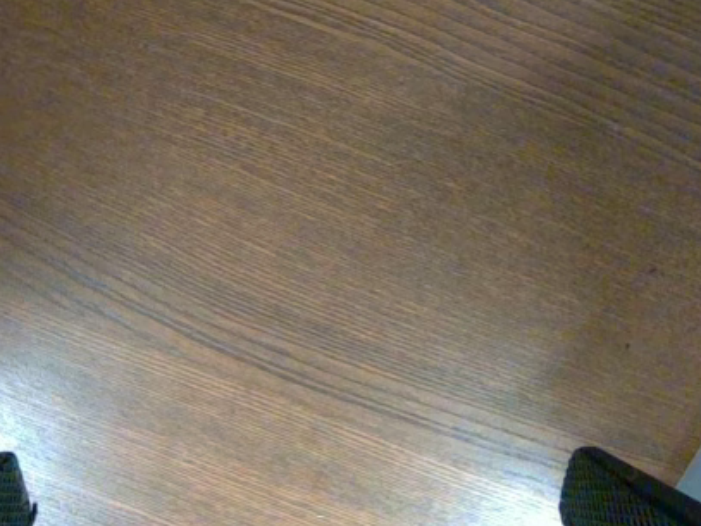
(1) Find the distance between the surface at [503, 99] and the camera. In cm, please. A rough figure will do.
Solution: 26
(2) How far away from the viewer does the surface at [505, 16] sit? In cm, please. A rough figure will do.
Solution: 25
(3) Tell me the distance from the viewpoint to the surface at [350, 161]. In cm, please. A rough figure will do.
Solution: 26
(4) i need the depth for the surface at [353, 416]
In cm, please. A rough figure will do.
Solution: 28
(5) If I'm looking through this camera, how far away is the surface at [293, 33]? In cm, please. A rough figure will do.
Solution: 25
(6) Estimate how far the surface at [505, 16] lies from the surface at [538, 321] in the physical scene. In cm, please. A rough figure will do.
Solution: 14
